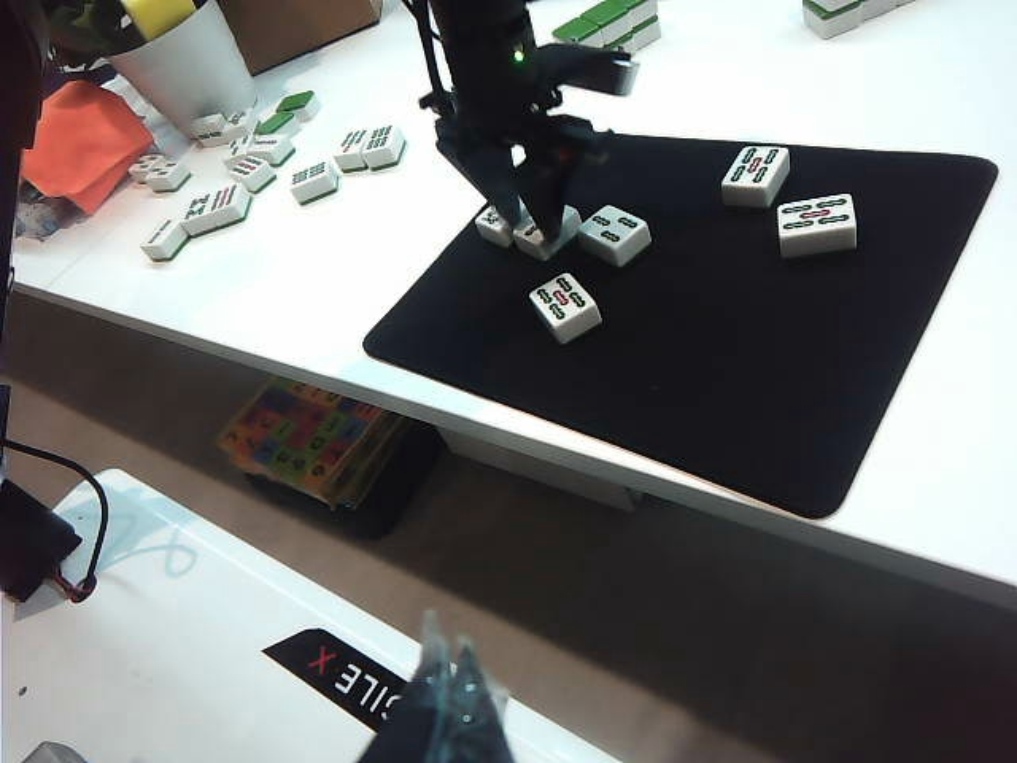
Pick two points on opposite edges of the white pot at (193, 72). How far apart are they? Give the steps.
True span: about 13.2 cm
Opposite edges: (148, 99), (238, 48)
Span in the image = sqrt((238 - 148)^2 + (99 - 48)^2) = 103 px
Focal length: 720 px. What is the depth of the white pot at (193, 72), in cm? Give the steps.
Depth = focal length * true span / span in the image = 720 * 13.2 / 103 = 92.3 cm
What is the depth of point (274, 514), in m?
1.53
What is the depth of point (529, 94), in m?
0.46
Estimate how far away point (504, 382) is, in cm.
48.7
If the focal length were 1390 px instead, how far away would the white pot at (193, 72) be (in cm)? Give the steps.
Depth = focal length * true span / span in the image = 1390 * 13.2 / 103 = 178.1 cm
